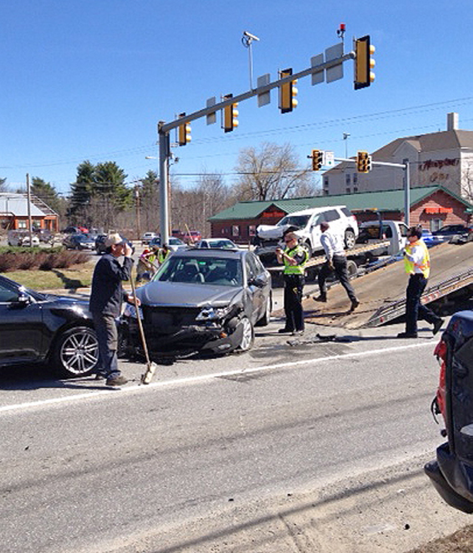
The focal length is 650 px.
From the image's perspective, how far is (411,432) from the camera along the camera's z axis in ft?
20.0

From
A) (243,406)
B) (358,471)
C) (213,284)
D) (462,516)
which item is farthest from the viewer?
(213,284)

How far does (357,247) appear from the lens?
922 inches

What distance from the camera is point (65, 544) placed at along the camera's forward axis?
3969mm

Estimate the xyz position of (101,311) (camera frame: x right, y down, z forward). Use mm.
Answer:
(-1621, 427, 7801)

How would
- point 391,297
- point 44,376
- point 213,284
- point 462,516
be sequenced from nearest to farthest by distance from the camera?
1. point 462,516
2. point 44,376
3. point 213,284
4. point 391,297

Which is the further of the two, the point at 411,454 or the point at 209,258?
the point at 209,258

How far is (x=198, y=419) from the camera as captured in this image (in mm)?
6516

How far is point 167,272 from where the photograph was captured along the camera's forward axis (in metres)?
11.0

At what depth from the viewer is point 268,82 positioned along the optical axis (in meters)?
18.4

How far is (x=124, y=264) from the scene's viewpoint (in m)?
7.99

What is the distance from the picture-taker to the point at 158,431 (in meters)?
6.12

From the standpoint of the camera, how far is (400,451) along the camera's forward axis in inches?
219

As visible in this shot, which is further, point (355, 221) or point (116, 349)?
point (355, 221)

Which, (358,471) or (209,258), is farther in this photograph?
(209,258)

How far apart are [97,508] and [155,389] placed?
3.24 meters

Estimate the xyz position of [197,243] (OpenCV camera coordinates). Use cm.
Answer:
(-209, -179, 3491)

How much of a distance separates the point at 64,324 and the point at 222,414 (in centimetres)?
265

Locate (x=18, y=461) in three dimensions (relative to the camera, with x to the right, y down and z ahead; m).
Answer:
(-1.81, 1.53, 5.36)

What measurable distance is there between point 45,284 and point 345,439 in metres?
16.4

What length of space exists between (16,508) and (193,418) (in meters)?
2.37

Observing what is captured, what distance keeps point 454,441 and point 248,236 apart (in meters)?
57.5

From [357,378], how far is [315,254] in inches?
652
